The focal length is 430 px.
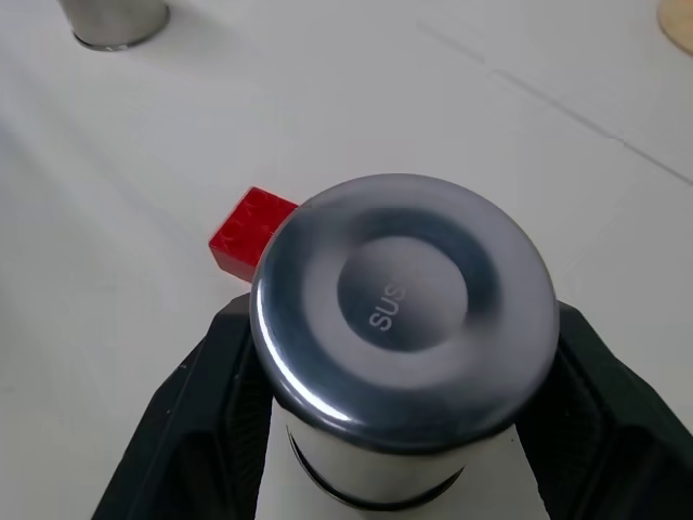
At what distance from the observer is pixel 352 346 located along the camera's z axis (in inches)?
2.47

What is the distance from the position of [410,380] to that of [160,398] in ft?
0.119

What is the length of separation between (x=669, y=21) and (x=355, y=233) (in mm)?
300

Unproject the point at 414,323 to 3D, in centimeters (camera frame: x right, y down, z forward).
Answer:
(1.1, 1.0, 6.4)

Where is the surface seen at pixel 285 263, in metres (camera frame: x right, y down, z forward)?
(-0.009, 0.001, 0.068)

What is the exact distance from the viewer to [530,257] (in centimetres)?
6.9

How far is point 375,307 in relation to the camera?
0.066 meters

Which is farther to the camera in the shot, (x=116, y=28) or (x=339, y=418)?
(x=116, y=28)

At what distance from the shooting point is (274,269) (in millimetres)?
68

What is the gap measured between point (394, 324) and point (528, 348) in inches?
0.78

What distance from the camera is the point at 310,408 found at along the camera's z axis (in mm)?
59

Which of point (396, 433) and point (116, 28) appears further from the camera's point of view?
point (116, 28)

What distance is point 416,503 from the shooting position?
0.092m

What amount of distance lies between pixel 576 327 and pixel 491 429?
1.02 inches

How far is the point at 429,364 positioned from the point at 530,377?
0.014 meters

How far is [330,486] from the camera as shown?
0.097 m

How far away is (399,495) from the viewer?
0.089 meters

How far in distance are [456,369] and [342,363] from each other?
0.054ft

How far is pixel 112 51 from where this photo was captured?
10.06 inches

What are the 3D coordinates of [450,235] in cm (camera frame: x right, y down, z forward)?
(1.8, -0.4, 7.1)
